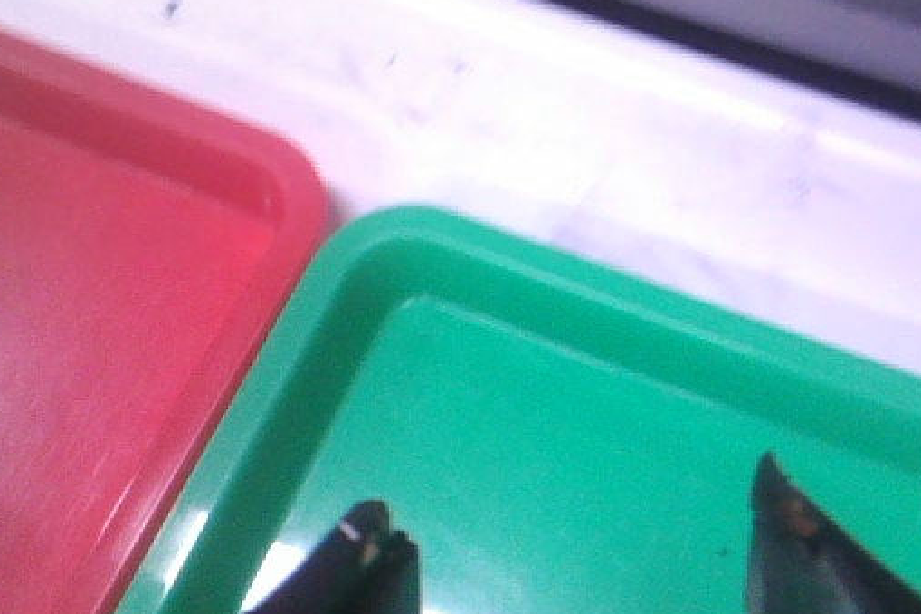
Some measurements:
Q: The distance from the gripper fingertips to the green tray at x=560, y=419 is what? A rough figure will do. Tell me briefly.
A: Approximately 19 cm.
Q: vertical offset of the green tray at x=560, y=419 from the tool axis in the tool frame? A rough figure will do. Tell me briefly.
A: Move the gripper 7 cm down.
